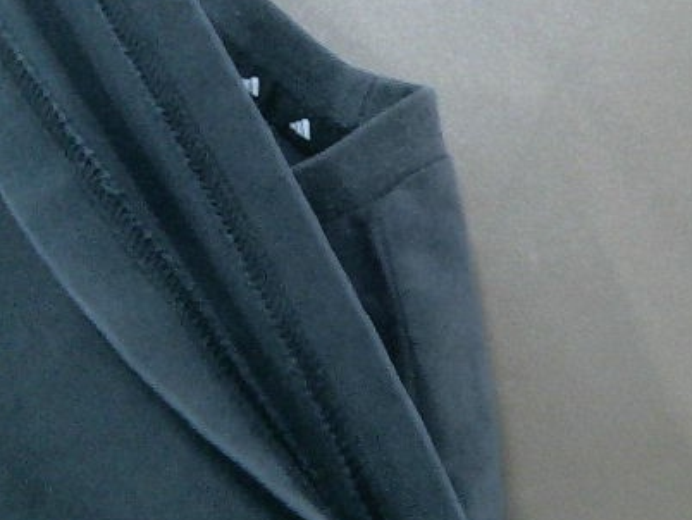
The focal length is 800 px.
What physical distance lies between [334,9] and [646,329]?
108mm

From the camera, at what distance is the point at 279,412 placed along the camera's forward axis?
17.1cm

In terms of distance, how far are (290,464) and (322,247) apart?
0.047 m

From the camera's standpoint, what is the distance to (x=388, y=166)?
0.179 metres

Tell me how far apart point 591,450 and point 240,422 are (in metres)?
0.080

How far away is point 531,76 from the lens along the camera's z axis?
0.624 ft

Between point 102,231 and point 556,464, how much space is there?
116mm

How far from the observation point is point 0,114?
18.7 cm

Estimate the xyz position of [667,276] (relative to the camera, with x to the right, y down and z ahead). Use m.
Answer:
(0.074, 0.004, 0.180)

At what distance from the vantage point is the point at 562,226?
185mm

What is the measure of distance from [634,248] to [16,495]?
0.153 meters

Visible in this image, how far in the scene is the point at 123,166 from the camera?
0.178m

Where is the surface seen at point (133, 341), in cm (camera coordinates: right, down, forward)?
(-4.7, 1.8, 17.9)

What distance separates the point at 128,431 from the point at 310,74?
0.093 m

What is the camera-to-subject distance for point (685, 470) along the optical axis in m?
0.176

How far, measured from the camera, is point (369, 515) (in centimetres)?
16.7

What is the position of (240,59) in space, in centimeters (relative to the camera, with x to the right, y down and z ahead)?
(-2.6, -4.9, 19.6)

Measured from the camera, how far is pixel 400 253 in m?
0.178
